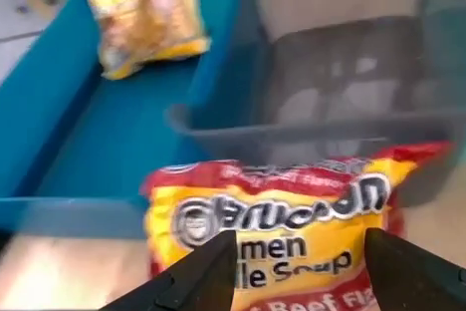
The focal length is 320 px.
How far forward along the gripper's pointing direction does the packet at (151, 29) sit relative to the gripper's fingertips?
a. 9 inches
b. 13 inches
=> a
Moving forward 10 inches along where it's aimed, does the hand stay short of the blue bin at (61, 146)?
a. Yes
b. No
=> b
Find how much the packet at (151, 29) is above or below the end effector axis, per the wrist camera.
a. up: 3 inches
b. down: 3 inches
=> a
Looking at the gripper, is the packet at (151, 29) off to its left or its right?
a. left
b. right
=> a
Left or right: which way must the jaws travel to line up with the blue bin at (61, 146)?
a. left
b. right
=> a
